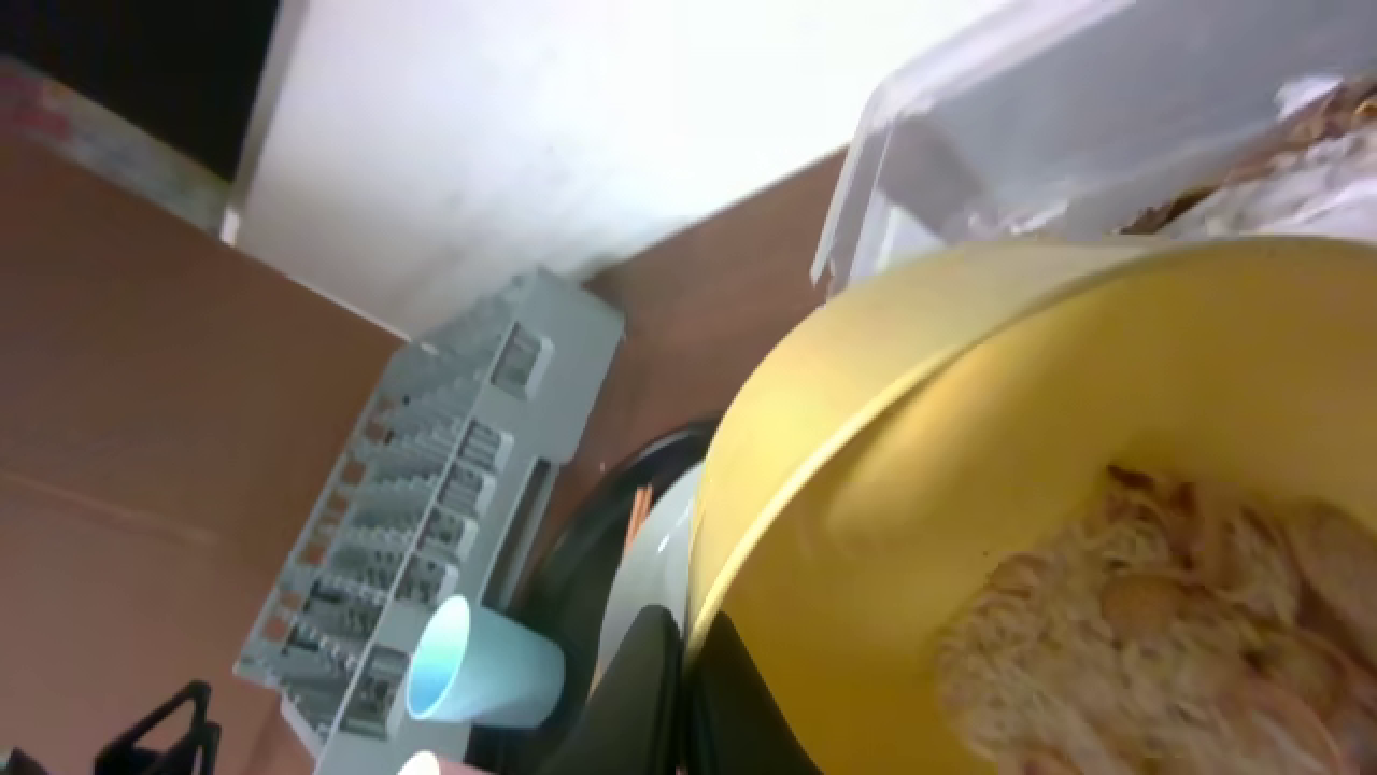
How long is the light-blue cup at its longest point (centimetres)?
10.3 cm
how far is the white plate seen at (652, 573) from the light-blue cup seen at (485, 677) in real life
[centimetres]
12.2 cm
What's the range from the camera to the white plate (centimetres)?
43.5 cm
